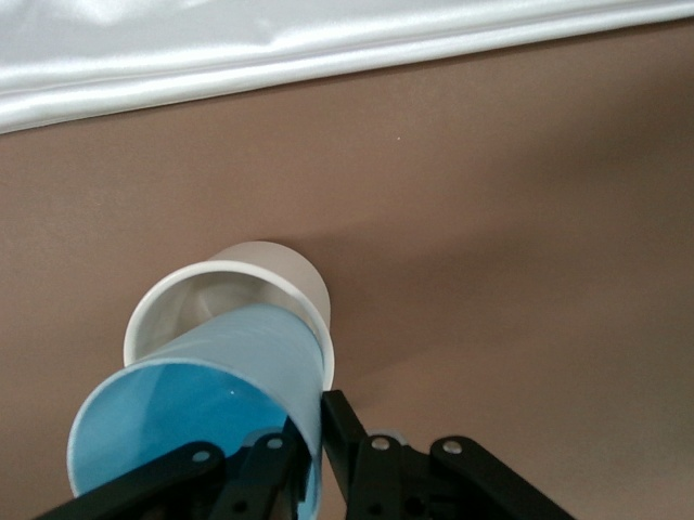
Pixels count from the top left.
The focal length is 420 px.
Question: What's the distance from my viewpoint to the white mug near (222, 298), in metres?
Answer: 0.249 m

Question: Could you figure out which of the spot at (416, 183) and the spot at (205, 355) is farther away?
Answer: The spot at (416, 183)

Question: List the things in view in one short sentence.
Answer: A blue cup, a white cup, black gripper fingers, a brown surface and a shiny silvery-white material are in view.

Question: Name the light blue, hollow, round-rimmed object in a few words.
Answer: a blue cup

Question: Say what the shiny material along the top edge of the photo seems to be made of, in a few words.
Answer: smooth, glossy fabric or plastic

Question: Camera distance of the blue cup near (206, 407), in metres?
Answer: 0.181 m

